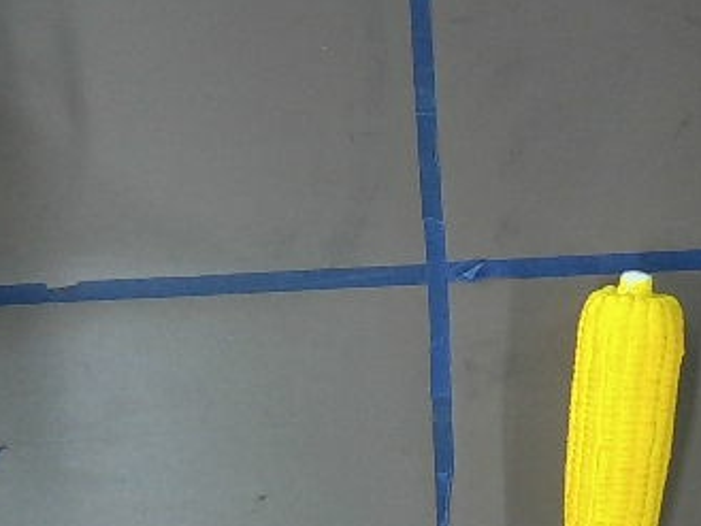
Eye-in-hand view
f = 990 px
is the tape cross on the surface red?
No, the tape is blue.
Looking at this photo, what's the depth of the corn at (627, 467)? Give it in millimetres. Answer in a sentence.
The distance between the lens and the corn at (627, 467) is 442 mm.
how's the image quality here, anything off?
The image is a bit soft and low-res, with dim, uneven lighting, but the main items are still clear.
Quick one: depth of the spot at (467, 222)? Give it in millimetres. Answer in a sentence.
Measured from the camera, the spot at (467, 222) is 483 mm away.
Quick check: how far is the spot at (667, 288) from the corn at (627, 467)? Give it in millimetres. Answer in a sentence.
The spot at (667, 288) and the corn at (627, 467) are 94 mm apart.
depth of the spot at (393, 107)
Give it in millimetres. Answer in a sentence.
From the viewpoint of this photo, the spot at (393, 107) is 482 mm away.
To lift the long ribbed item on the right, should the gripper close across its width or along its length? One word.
Width
